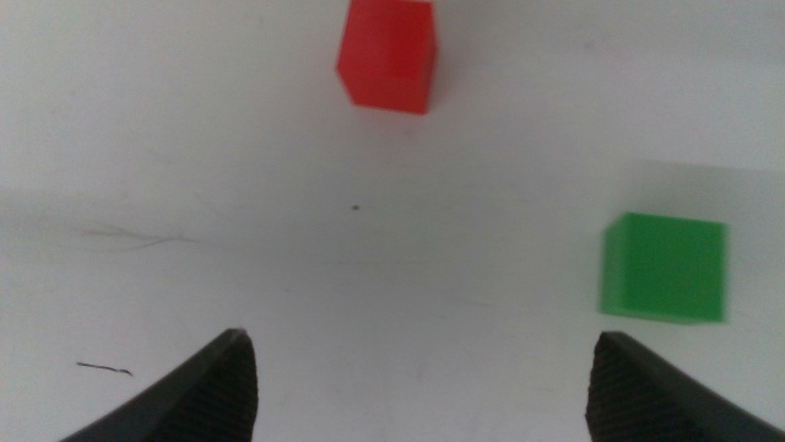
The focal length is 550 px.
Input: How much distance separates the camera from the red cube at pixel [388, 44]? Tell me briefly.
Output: Roughly 316 mm from the viewpoint.
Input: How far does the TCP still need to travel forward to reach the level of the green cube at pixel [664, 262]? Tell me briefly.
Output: Close to 150 mm.
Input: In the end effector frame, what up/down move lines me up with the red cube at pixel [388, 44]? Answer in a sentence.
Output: You need 58 mm up.
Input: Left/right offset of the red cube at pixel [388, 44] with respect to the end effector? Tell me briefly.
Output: Estimate: 9 mm to the left.
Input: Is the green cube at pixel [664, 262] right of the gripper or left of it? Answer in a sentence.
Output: Pretty sure it's right.
